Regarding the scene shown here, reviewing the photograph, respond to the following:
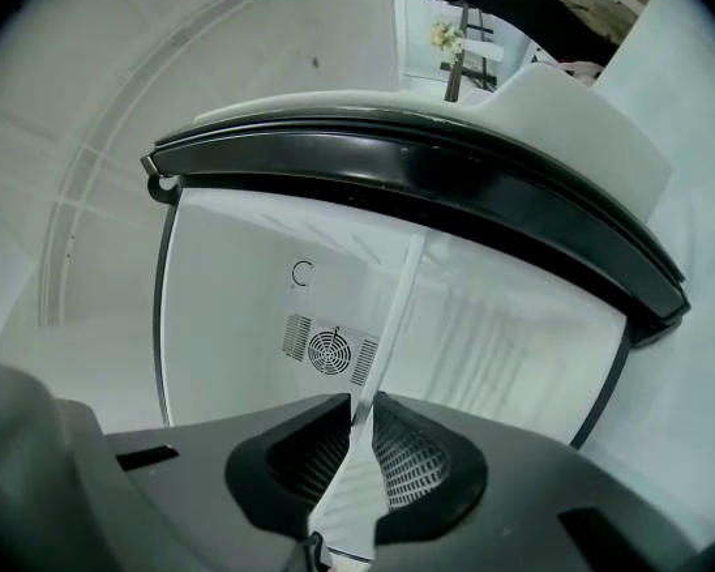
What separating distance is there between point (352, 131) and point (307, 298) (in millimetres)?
301

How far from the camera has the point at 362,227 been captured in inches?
4.90

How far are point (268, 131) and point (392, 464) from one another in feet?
0.596

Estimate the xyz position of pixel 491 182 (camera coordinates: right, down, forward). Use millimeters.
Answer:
(54, -43, 67)

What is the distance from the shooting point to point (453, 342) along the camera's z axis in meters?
0.293

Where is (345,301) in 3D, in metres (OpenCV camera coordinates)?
(-0.021, 0.026, 0.333)

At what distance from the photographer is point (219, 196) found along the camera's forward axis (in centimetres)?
14.3

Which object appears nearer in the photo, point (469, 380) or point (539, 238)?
point (539, 238)

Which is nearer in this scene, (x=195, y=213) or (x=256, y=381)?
(x=195, y=213)

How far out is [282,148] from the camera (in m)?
0.087

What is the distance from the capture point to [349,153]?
3.14 inches

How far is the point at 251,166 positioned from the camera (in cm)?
10.0

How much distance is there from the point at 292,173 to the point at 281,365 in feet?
1.204

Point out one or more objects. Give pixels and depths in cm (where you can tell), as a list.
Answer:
- shelf [358,462]
- fan grille [328,349]: 34.0 cm

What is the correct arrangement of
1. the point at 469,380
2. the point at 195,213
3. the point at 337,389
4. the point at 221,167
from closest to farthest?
the point at 221,167 → the point at 195,213 → the point at 469,380 → the point at 337,389

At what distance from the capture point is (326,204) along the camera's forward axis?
0.121 meters

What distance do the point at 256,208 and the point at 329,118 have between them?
9.6 centimetres

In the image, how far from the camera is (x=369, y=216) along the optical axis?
11.6cm
